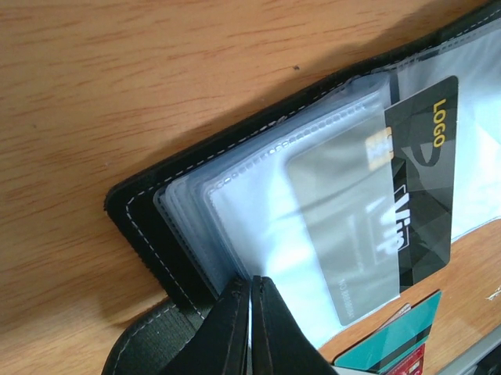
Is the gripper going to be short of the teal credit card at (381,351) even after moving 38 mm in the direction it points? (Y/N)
Y
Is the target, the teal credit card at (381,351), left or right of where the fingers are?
Right, no doubt.
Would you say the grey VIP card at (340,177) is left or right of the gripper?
Hmm, right.
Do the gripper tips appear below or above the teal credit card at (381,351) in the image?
In the image, the gripper tips are above the teal credit card at (381,351).
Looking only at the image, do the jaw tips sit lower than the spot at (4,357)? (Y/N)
N.
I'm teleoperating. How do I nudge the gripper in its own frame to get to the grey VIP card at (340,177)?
It's 25 mm right, 37 mm up and 6 mm forward in the gripper's frame.
